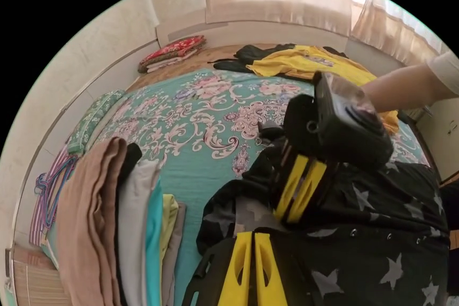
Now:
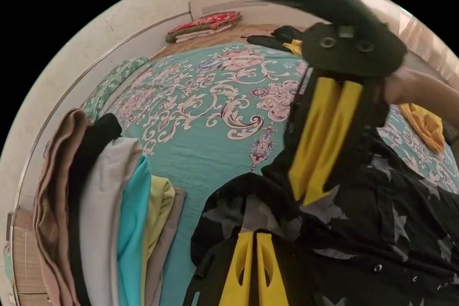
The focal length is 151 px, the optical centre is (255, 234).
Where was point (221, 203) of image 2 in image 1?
[216, 207]
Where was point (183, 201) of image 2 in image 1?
[185, 212]
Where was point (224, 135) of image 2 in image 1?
[209, 156]
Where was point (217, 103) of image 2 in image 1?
[199, 130]
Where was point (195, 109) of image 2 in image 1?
[180, 137]
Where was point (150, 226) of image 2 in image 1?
[163, 232]
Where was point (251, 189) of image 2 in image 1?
[238, 191]
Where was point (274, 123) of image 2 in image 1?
[248, 141]
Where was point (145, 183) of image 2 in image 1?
[159, 196]
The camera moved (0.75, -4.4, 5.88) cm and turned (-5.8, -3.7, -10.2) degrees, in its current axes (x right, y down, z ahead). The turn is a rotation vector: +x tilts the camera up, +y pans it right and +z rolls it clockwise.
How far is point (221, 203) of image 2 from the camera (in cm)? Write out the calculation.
In image 1: (216, 207)
Lens distortion: small
Without the rotation = (216, 207) rotated by (5.8, 3.7, 10.2) degrees = (232, 186)
Shift in y = 186 - 203 = -17 px
Pixels from centre = 186 - 234 = -48 px
Depth = (focal length * move down - pixels from centre * move ahead) / shift = (151 * (-4.4) - (-48) * 5.88) / (-17) = (-664.4 - (-282.24)) / (-17) = -382.16 / (-17) = 22.5 cm
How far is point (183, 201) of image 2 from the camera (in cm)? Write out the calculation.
In image 1: (185, 212)
Lens distortion: too large to triangulate
Estimated depth ≈ 24.0 cm
